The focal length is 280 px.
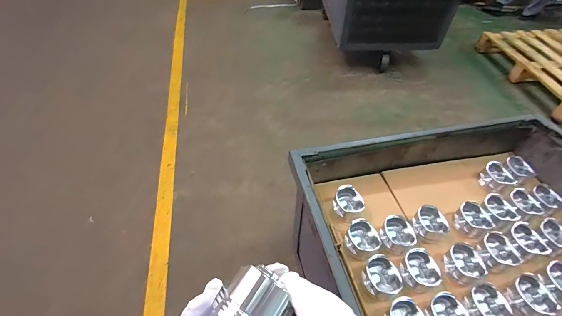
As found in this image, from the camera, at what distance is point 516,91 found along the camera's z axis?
1928 millimetres

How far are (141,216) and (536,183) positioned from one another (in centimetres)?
144.8

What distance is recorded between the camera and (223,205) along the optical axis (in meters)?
1.401

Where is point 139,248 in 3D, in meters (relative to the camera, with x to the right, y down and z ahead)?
(-0.625, 0.402, 1.236)

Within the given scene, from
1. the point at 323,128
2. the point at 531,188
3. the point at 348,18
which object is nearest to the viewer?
the point at 531,188

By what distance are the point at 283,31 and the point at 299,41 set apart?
0.704 ft

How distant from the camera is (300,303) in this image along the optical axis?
0.818 feet

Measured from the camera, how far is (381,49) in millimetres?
2044

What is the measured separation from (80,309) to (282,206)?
0.926 meters

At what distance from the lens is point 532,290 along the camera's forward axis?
1.852 feet

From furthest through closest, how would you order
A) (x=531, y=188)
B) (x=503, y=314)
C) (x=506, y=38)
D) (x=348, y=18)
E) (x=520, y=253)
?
(x=506, y=38), (x=348, y=18), (x=531, y=188), (x=520, y=253), (x=503, y=314)

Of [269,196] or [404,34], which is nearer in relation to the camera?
[269,196]

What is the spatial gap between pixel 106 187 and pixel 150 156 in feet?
2.057

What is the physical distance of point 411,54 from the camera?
202.2 cm

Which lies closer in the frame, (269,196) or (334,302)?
(334,302)

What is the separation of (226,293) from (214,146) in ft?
4.645

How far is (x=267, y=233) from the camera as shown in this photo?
1324 millimetres

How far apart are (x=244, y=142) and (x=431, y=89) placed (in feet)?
4.468

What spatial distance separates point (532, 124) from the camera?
78.9 centimetres

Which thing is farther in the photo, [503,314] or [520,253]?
[520,253]

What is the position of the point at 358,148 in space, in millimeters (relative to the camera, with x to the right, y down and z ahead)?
(199, -25, 717)

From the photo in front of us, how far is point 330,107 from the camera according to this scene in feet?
5.833

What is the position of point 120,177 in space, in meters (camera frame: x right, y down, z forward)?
(-0.816, 0.101, 1.421)
